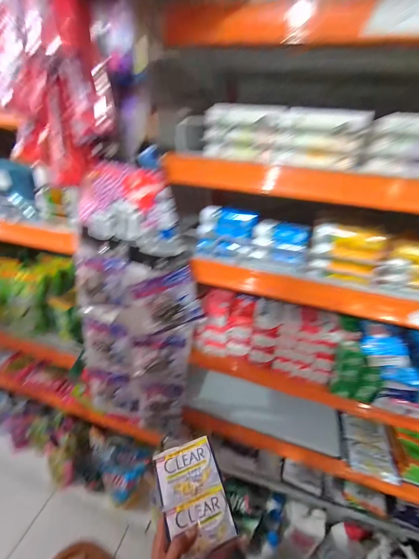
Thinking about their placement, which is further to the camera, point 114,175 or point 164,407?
point 164,407

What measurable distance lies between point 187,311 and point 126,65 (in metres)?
0.31

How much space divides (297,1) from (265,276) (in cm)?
32.0

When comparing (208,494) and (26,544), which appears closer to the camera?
(208,494)

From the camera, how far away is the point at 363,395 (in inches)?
16.15

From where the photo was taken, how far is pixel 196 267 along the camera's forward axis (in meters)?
0.42

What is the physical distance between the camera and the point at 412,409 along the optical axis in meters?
0.38

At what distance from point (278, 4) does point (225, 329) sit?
1.424ft

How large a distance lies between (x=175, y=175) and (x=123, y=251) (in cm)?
13.5

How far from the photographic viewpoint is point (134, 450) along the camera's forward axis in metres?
0.80

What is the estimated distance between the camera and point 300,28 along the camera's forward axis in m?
0.27

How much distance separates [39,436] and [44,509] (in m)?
0.22

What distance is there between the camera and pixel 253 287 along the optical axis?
1.375 ft

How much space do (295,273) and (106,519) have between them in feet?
3.58

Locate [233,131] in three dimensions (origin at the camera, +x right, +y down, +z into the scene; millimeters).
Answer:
(31, -193, 322)

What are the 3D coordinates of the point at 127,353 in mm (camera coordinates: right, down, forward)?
(-147, 132, 440)

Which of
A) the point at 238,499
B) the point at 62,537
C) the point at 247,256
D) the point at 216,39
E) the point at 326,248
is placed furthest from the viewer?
the point at 62,537

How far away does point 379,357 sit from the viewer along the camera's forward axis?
0.38 m

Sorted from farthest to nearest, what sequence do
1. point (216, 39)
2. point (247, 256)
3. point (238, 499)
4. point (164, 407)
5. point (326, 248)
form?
point (238, 499) > point (164, 407) > point (247, 256) > point (326, 248) > point (216, 39)

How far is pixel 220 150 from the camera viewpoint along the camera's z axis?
33.6cm

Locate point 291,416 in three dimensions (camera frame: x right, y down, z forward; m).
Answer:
(0.207, 0.347, 0.624)

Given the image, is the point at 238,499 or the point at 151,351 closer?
the point at 151,351

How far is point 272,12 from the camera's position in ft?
0.87
